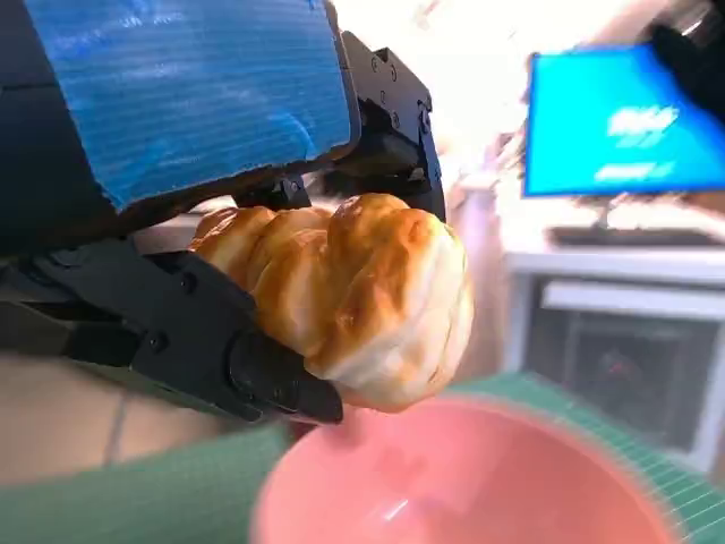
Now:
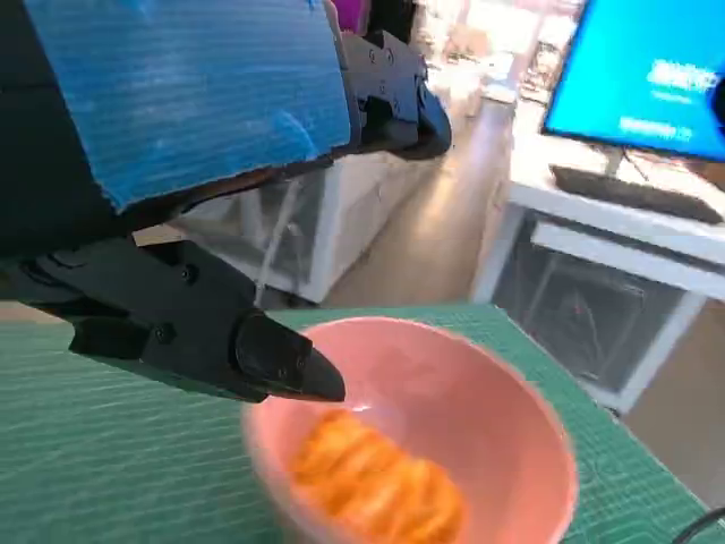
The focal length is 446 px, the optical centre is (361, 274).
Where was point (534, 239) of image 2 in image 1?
[548, 301]
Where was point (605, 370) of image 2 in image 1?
[668, 427]
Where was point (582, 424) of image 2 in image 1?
[665, 491]
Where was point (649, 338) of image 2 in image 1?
[703, 381]
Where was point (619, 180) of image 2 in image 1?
[611, 228]
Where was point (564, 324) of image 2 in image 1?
[606, 385]
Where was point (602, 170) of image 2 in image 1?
[591, 222]
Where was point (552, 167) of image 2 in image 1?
[544, 228]
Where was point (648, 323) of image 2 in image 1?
[696, 365]
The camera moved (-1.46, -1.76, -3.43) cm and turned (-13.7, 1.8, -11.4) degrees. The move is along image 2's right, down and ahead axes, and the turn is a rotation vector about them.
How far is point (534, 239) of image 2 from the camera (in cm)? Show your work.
Same point in image 1: (548, 301)
Lens distortion: small
Corrected for the turn = (548, 301) rotated by (13.7, -1.8, 11.4) degrees = (534, 230)
Disparity in y = 230 - 239 = -9 px, too small to triangulate
Depth ≈ 105.3 cm
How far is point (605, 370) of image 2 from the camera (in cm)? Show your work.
Same point in image 1: (668, 427)
Lens distortion: small
Corrected for the turn = (668, 427) rotated by (13.7, -1.8, 11.4) degrees = (606, 364)
Disparity in y = 364 - 370 = -6 px, too small to triangulate
Depth ≈ 128.4 cm
